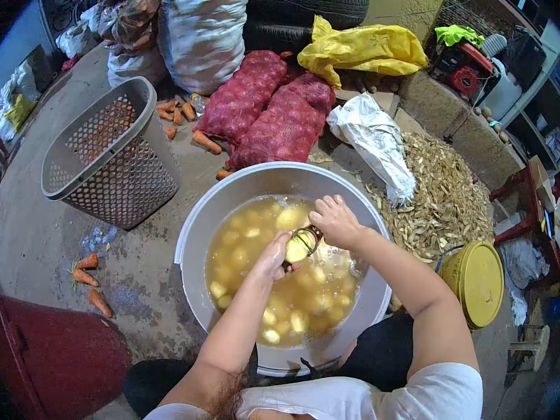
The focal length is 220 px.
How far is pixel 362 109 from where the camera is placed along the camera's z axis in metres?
0.846

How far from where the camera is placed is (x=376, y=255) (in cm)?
37.1

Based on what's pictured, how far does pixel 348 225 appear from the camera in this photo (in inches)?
15.91

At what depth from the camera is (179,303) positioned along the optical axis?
2.025 feet

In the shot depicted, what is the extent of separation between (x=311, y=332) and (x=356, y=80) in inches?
46.24

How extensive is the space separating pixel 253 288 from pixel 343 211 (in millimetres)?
230

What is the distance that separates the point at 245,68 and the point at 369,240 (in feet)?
3.006

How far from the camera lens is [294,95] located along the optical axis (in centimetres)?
78.1

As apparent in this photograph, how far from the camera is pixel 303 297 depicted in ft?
1.933

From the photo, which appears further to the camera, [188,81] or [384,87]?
[384,87]

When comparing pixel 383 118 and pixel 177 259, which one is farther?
pixel 383 118

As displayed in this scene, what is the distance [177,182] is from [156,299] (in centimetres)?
43.3

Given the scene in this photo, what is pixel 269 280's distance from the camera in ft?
1.235

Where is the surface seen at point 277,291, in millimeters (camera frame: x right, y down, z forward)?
(-9, 235, 586)

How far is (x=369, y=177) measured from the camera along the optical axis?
86.3 cm

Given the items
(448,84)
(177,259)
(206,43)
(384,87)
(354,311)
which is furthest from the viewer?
(384,87)

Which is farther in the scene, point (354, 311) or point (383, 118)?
point (383, 118)

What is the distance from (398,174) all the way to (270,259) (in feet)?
2.017

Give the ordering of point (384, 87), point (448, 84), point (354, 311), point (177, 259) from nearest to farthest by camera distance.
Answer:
point (177, 259)
point (354, 311)
point (448, 84)
point (384, 87)

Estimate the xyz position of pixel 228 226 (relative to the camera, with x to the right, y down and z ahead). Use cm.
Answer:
(-16.3, 5.2, 66.6)

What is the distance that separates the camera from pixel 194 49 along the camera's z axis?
645 millimetres

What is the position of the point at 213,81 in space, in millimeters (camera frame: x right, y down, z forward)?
(-311, -598, 834)

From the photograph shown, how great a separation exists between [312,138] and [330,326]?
0.669 m
